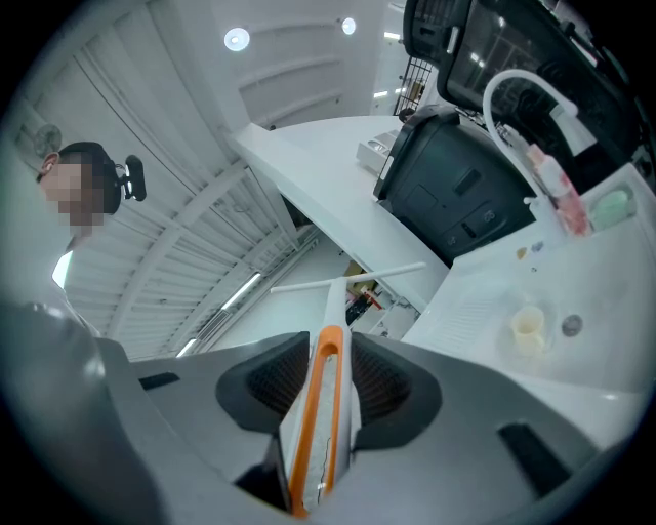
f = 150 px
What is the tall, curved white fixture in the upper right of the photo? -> A faucet
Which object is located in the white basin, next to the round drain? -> A pale yellow cup
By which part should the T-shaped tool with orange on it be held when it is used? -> By its handle
depth of point (426, 149)
Give it in metres. -> 0.44 meters
What's the z-distance of the thin white blade at pixel (385, 273) from the camera in metres? -> 0.19 meters
Not the pixel distance, the real one: how far is point (249, 291) from point (254, 239) in metres? -> 1.75 meters
how far is it the thin white blade at pixel (385, 273) to point (426, 149)
Give it in metres. -> 0.58 meters
